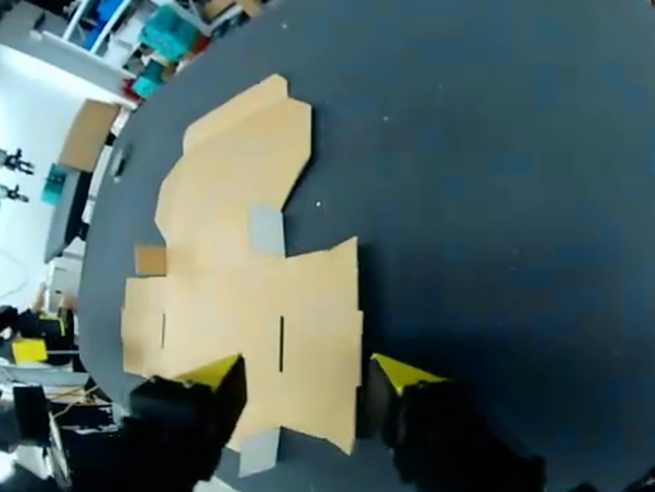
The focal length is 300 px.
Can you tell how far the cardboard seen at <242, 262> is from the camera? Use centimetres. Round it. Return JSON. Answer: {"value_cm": 27}
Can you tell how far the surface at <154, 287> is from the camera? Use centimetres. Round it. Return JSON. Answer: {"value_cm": 35}
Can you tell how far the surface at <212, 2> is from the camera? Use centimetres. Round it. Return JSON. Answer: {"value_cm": 190}
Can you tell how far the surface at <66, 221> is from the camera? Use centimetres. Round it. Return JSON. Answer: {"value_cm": 96}
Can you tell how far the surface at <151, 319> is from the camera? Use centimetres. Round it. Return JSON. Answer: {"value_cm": 34}
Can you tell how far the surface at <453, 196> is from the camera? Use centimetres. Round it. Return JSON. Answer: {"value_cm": 19}
